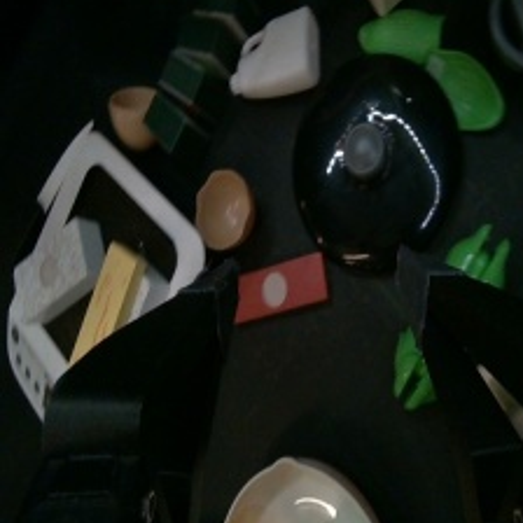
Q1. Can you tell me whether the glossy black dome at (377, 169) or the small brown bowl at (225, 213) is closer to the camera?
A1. the glossy black dome

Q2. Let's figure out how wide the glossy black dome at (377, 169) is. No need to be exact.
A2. around 0.11 metres

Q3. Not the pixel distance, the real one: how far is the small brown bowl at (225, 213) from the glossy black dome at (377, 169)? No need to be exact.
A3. around 0.12 metres

